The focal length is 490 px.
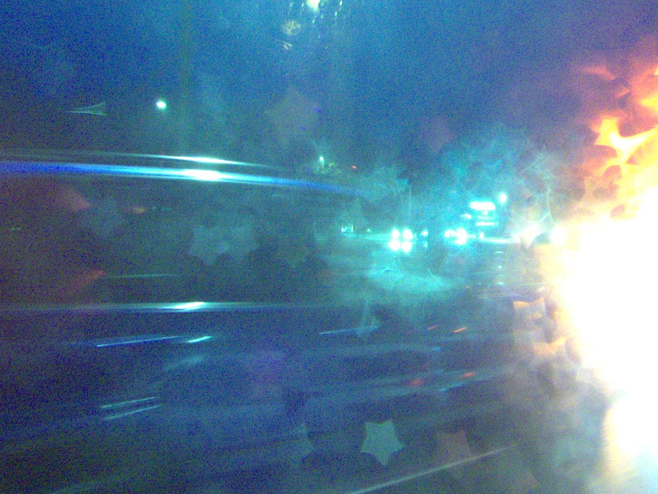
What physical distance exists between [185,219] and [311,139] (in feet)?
103

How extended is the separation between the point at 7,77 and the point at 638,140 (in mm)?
35077

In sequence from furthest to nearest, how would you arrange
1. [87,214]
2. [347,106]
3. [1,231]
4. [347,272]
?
[347,106], [347,272], [87,214], [1,231]

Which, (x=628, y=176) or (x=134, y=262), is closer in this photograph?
(x=134, y=262)

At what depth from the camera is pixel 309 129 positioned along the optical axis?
106 ft

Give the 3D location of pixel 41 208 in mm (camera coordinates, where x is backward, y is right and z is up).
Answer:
(-1619, -979, 125)

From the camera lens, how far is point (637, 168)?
1198 inches

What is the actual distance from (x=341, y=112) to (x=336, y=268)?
13.3 feet

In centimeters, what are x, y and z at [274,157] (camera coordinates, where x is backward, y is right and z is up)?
(-218, -25, 38)

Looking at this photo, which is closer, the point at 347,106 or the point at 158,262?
the point at 158,262

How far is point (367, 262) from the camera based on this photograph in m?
2.39

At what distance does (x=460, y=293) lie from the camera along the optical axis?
101 inches

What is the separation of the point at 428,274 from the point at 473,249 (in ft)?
0.81

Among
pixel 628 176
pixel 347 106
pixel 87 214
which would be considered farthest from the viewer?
pixel 628 176

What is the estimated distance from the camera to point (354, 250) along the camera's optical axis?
219 cm

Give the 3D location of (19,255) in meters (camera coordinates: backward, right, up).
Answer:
(-1.54, -1.00, -0.03)

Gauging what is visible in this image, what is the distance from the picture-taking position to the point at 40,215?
1603mm

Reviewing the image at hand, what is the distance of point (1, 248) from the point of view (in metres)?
1.53

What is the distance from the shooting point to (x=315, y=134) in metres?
32.2

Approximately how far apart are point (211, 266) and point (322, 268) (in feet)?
3.85

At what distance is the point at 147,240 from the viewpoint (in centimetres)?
177

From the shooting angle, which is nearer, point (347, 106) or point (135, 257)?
point (135, 257)

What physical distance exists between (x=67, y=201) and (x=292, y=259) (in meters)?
0.87
